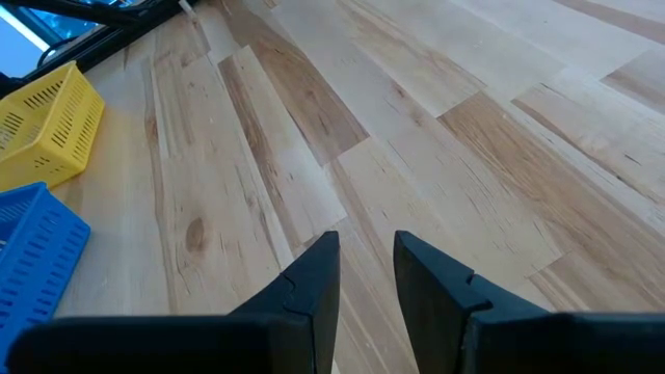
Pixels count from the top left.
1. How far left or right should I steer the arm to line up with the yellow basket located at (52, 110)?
left 31.1 centimetres
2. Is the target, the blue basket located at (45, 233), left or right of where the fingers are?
left
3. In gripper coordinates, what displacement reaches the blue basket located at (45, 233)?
left 24.2 centimetres, down 7.1 centimetres, forward 13.8 centimetres
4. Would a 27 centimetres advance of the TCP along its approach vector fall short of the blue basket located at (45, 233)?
no
